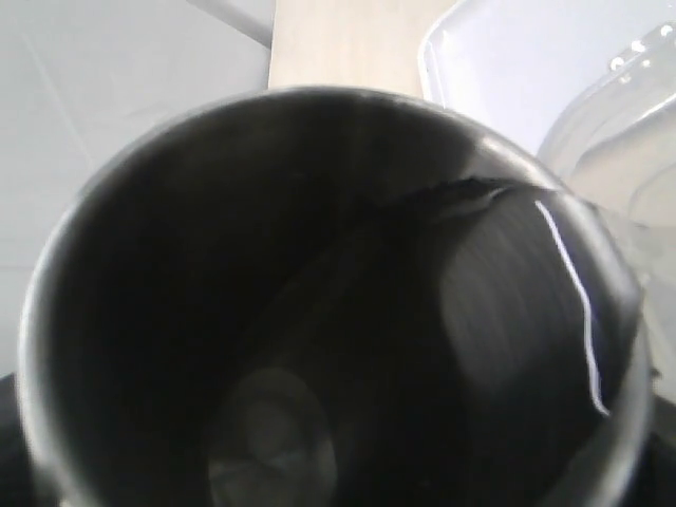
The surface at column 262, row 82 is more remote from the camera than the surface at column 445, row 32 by 27.5 centimetres.
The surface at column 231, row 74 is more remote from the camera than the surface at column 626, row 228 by 41.4 centimetres.
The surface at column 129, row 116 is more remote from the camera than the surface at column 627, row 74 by 26.7 centimetres.
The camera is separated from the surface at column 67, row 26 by 55.3 centimetres.
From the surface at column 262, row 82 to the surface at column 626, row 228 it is 54.5 centimetres.
